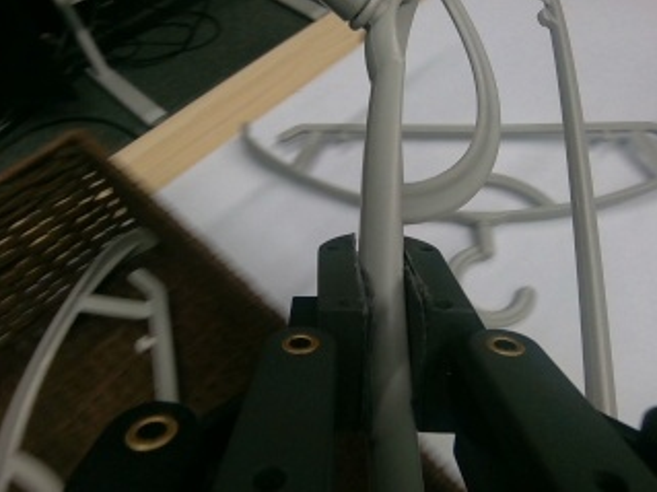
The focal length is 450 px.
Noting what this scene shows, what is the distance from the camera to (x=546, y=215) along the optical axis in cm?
35.2

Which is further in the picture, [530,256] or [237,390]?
[530,256]

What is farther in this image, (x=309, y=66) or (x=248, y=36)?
(x=248, y=36)

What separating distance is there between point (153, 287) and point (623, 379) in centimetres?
32.7

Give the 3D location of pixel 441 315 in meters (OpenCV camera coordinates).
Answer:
(0.020, 0.012, 0.078)

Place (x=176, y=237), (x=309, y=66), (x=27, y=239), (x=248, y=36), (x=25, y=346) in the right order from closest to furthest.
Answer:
(x=176, y=237) → (x=27, y=239) → (x=25, y=346) → (x=309, y=66) → (x=248, y=36)

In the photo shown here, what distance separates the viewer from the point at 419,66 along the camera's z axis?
467 mm

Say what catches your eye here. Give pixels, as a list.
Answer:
- held hanger (384, 153)

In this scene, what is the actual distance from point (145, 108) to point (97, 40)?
0.557 meters

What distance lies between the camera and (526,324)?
311 mm

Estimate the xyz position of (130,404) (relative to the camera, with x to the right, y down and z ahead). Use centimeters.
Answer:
(-13.2, 10.6, 29.9)

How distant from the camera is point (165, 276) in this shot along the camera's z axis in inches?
13.56

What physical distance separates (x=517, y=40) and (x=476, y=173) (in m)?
0.442

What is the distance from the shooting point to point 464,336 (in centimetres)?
7.7

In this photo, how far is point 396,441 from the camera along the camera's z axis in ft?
0.260

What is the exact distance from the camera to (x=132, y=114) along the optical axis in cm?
144.2

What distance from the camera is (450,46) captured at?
481mm

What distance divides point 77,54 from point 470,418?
1.927m
